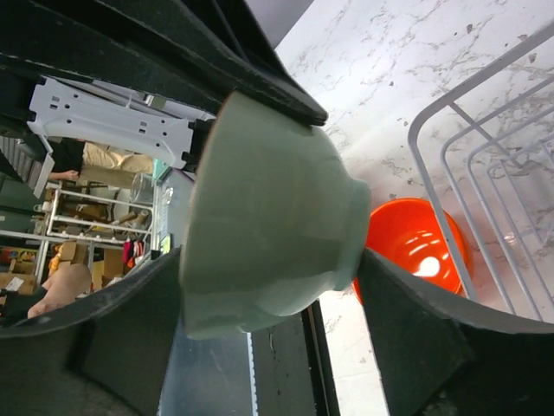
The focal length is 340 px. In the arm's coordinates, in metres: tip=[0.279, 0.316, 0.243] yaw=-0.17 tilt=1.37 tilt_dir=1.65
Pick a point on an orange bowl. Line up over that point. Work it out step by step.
Orange bowl: at (404, 234)
Going straight down, the gripper lands at: (478, 298)
Error right in the image ≈ -0.042 m
Error up in the image ≈ 0.063 m
Image right, in the arm's axes = (cos(yaw), sin(yaw)) = (cos(-0.17), sin(-0.17)) = (0.986, -0.169)
Image up, in the arm's axes = (-sin(yaw), cos(yaw)) = (0.169, 0.986)
Move = error right × image right + error up × image up = -0.042 × (0.986, -0.169) + 0.063 × (0.169, 0.986) = (-0.031, 0.069) m
Target = tip + move = (0.279, 0.316) + (-0.031, 0.069) = (0.248, 0.385) m
Distance to move = √((-0.031)² + 0.069²) = 0.076 m
Lined up before moving (within 0.02 m)? 0.076 ≥ 0.02, so no
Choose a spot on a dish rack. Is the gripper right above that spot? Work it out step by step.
Dish rack: at (500, 182)
Going straight down, the gripper lands at: (478, 298)
Error right in the image ≈ 0.039 m
Error up in the image ≈ 0.095 m
Image right, in the arm's axes = (cos(yaw), sin(yaw)) = (cos(-0.17), sin(-0.17)) = (0.986, -0.169)
Image up, in the arm's axes = (-sin(yaw), cos(yaw)) = (0.169, 0.986)
Move = error right × image right + error up × image up = 0.039 × (0.986, -0.169) + 0.095 × (0.169, 0.986) = (0.055, 0.087) m
Target = tip + move = (0.279, 0.316) + (0.055, 0.087) = (0.334, 0.403) m
Distance to move = √(0.055² + 0.087²) = 0.103 m
Lined up (within 0.02 m)? 0.103 ≥ 0.02, so no
